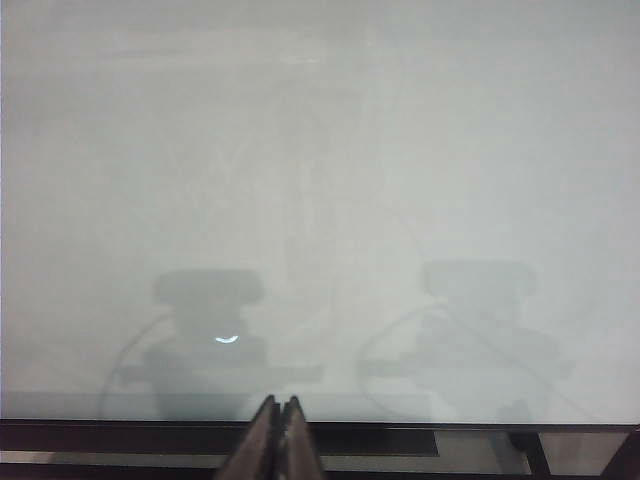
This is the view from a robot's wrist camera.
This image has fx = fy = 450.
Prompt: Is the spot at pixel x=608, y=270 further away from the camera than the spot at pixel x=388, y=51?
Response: Yes

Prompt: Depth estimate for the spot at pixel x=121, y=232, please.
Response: That's 13.6 inches.

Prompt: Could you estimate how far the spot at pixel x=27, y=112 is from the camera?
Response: It's about 11.4 inches away.

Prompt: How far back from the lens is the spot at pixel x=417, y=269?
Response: Roughly 14.4 inches from the viewpoint.

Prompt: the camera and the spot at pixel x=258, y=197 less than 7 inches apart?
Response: No

